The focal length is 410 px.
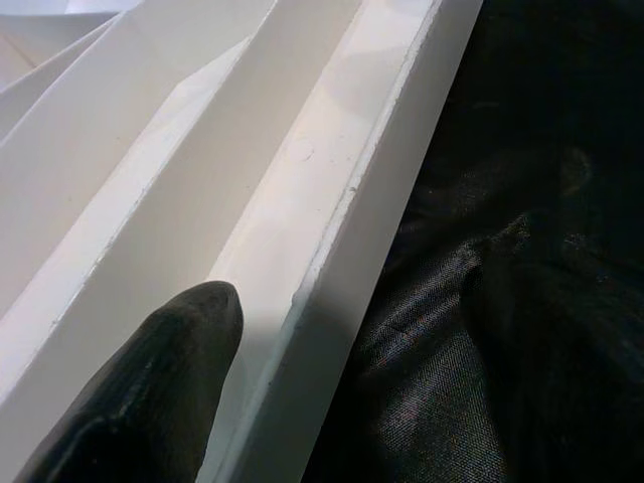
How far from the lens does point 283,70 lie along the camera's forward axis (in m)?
0.172

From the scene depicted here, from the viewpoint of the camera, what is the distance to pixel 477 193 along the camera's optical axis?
0.130 meters

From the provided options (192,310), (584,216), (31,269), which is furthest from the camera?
(31,269)

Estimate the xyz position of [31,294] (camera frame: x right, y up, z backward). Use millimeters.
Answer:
(-129, -23, -178)

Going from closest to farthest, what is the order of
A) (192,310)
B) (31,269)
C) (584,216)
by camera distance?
(192,310) → (584,216) → (31,269)

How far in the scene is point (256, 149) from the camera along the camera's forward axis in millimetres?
167

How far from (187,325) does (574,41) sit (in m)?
0.170

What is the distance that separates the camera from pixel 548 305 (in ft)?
0.240

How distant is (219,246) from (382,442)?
0.093 m

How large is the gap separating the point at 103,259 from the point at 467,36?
150 millimetres

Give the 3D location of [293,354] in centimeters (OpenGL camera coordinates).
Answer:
(-0.7, -2.2, -8.1)

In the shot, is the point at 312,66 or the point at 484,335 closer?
the point at 484,335

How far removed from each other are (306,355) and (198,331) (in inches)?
0.91

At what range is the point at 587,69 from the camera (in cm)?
14.5

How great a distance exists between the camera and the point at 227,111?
0.148m

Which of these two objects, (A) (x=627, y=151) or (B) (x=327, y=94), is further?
(B) (x=327, y=94)

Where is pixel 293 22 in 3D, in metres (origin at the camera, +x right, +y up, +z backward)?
(-0.014, 0.091, -0.169)

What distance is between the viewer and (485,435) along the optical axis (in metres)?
0.093

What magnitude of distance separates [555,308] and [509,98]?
10.3 centimetres

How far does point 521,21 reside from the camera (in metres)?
0.168

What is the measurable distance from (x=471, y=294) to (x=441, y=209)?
0.030 metres

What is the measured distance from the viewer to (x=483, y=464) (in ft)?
0.294
